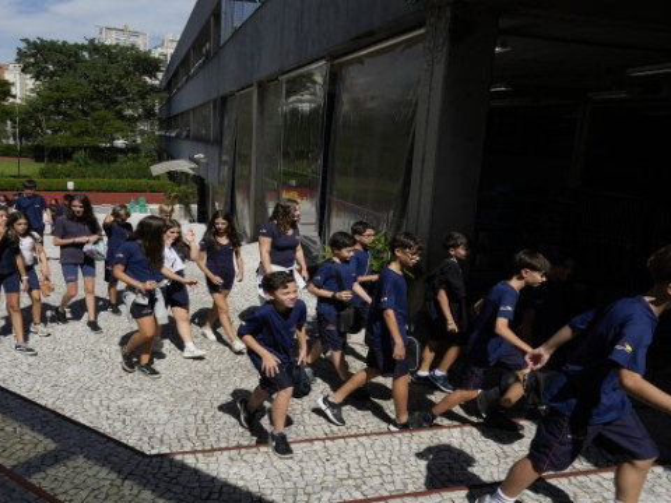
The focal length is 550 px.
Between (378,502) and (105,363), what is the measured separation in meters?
4.04

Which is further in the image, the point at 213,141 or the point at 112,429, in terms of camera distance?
the point at 213,141

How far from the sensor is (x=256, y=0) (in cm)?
1746

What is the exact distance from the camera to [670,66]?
33.9 feet

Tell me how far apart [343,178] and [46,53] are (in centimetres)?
6404

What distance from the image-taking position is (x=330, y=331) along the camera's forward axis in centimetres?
561

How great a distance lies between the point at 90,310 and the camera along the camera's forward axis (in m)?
7.46

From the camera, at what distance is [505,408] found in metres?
4.98

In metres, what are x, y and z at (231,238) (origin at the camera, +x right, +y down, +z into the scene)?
(-1.30, -0.17, 6.79)

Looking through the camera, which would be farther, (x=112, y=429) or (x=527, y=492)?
(x=112, y=429)

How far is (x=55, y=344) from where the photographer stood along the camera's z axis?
6.81 metres

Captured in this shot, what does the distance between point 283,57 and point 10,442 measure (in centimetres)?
1072

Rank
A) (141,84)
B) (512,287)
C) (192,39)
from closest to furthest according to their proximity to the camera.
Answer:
(512,287) → (192,39) → (141,84)

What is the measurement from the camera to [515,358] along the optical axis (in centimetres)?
475

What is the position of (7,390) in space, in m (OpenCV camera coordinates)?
(-3.00, 1.27, 4.91)

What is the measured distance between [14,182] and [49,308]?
2890 cm

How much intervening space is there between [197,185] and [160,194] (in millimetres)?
8411

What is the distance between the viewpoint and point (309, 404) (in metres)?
5.42

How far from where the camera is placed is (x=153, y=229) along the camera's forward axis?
585cm

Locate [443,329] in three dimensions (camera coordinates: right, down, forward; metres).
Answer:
(1.10, 0.79, 5.64)

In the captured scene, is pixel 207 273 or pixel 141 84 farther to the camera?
pixel 141 84

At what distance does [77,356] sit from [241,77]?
1309 cm

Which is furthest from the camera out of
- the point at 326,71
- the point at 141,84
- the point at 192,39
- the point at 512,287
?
the point at 141,84
